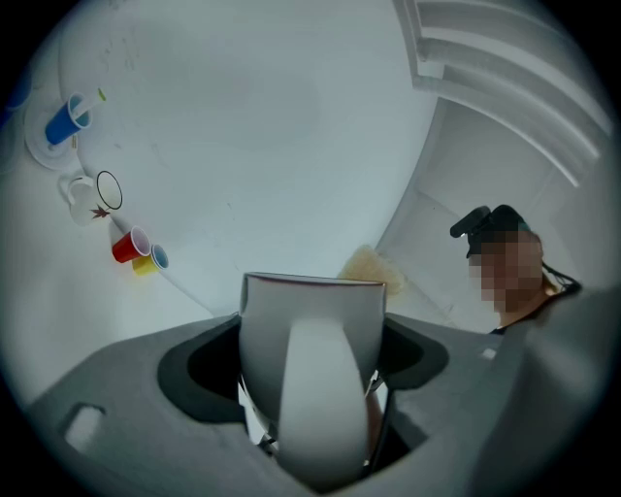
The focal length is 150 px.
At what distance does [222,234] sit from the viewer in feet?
1.47

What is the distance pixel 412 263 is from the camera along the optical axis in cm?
244.0

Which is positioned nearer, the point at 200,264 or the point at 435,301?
the point at 200,264

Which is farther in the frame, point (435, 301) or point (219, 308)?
point (435, 301)

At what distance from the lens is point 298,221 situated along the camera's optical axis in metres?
0.64

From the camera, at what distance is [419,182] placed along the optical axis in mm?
1693

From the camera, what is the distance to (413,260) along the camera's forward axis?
2.40m

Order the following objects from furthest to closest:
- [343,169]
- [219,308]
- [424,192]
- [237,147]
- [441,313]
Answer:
[441,313] > [424,192] > [219,308] > [343,169] > [237,147]

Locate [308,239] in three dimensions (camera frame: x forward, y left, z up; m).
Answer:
(0.774, 0.022, 0.028)

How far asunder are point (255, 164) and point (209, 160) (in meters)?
0.13

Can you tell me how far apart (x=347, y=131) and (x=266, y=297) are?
0.62m

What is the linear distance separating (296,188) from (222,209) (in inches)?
10.35

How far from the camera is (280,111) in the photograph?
0.30m

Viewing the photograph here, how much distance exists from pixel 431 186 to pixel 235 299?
2.47 m

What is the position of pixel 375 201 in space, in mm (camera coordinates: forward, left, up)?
(974, -449, 309)

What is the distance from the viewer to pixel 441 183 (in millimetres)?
1464

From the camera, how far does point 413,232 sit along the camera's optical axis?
221.5 centimetres
